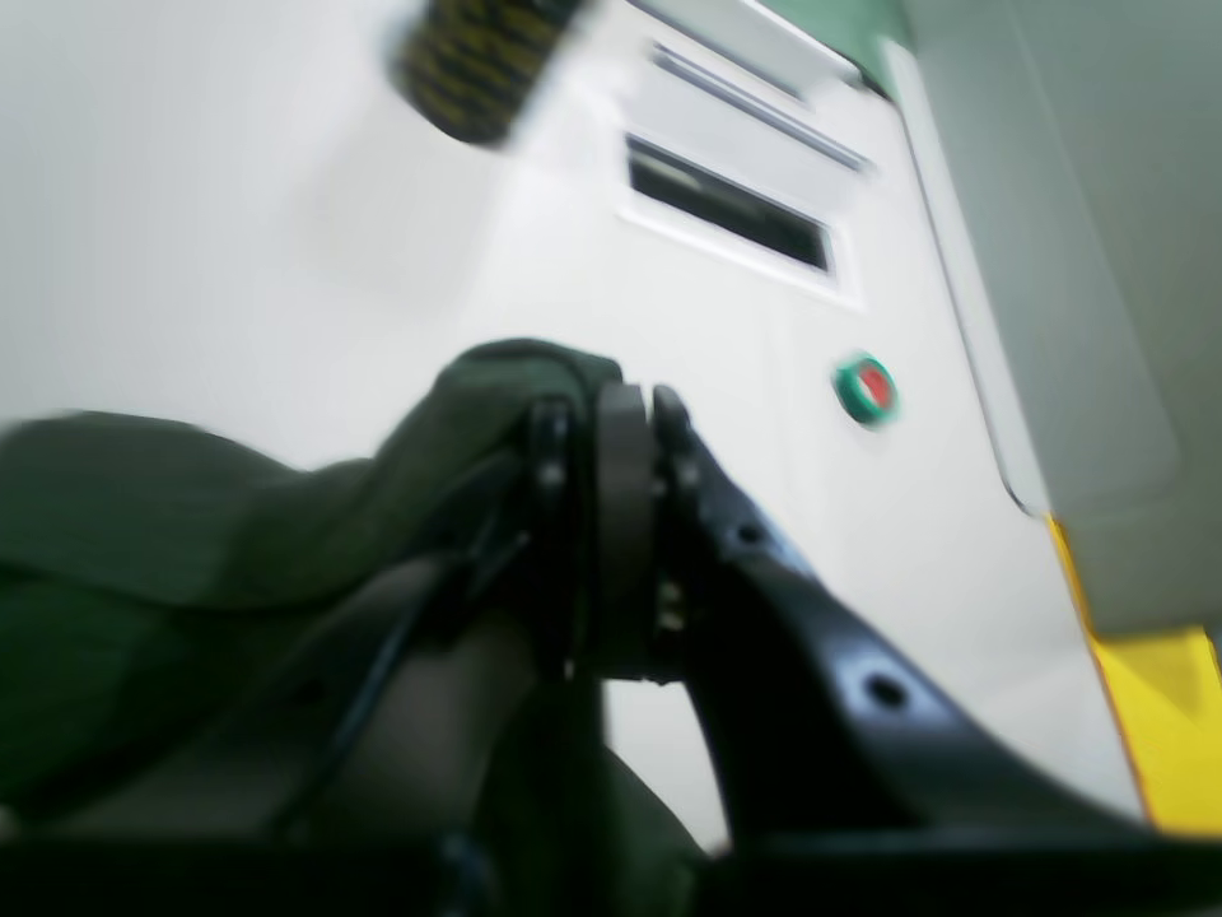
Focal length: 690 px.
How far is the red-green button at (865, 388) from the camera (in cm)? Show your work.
Physical size ≈ 5.1 cm
Endpoints: (850, 361), (884, 421)
Size in the image = √((884 - 850)² + (421 - 361)²) = 69 px
Depth = focal length × physical size / size in the image = 690 × 5.1 / 69 = 51.0 cm
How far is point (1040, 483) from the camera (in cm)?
61.8
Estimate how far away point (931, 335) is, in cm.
61.7
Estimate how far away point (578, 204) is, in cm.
43.3
